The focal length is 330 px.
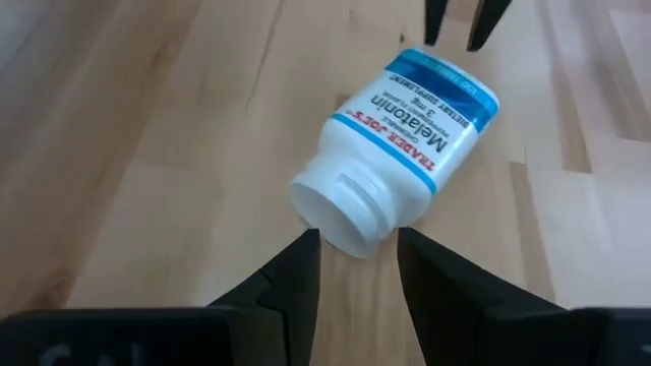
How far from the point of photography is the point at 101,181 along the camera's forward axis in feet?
0.467

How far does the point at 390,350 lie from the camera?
0.404 ft

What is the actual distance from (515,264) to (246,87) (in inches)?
6.02

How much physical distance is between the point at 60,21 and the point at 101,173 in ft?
0.341

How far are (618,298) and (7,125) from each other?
0.282 meters

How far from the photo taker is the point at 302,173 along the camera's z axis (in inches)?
4.60

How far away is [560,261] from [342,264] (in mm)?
98

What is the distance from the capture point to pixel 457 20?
0.685 ft

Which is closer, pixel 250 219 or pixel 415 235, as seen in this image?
pixel 415 235

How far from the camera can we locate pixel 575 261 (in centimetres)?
14.5

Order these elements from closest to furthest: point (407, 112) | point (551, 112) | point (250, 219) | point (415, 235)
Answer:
point (415, 235) → point (407, 112) → point (250, 219) → point (551, 112)

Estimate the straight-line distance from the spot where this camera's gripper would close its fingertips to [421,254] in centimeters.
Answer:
2.9

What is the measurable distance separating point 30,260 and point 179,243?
5.5 centimetres

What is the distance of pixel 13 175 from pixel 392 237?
165 mm

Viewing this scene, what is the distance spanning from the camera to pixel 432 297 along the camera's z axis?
0.256ft

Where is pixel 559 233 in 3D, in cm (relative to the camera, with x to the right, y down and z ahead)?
(10.7, 2.2, 15.0)

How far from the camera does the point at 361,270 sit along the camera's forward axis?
0.444ft

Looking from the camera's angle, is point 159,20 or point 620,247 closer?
point 620,247

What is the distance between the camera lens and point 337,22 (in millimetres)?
199

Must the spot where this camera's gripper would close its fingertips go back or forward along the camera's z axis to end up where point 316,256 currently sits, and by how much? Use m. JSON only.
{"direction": "back", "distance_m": 0.021}

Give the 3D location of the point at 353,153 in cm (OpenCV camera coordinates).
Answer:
(0.9, -1.2, 11.4)

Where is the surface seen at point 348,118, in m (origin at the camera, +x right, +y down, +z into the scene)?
(0.007, -0.025, 0.120)

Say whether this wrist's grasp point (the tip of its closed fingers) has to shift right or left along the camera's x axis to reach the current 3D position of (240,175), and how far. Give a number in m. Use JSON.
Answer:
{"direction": "left", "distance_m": 0.050}

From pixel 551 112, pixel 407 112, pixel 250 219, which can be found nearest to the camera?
pixel 407 112

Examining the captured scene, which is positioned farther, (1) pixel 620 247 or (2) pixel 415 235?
(1) pixel 620 247

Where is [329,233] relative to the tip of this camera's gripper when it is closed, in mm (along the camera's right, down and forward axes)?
(-10, -1, 16)

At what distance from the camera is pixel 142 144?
5.97 inches
